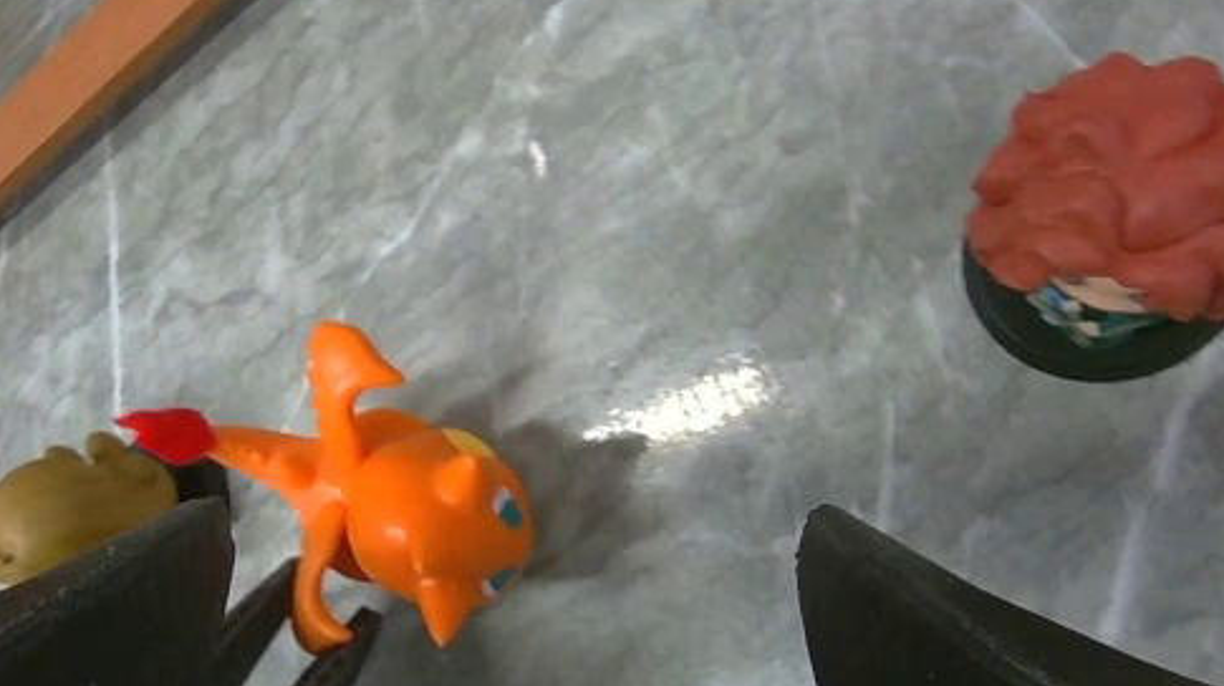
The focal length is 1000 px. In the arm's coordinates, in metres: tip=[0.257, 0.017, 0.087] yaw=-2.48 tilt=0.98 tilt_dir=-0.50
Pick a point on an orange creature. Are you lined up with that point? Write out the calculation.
Orange creature: pixel (407, 508)
Spot straight below the gripper: (707, 485)
Error right in the image ≈ -0.047 m
Error up in the image ≈ -0.004 m
Image right, in the arm's axes = (cos(yaw), sin(yaw)) = (cos(-2.48), sin(-2.48)) = (-0.789, -0.614)
Image up, in the arm's axes = (-sin(yaw), cos(yaw)) = (0.614, -0.789)
Move = error right × image right + error up × image up = -0.047 × (-0.789, -0.614) + (-0.004) × (0.614, -0.789) = (0.035, 0.032) m
New position = tip + move = (0.257, 0.017) + (0.035, 0.032) = (0.292, 0.049) m
Distance to move = √(0.035² + 0.032²) = 0.047 m
Lined up (within 0.02 m)? 0.047 ≥ 0.02, so no
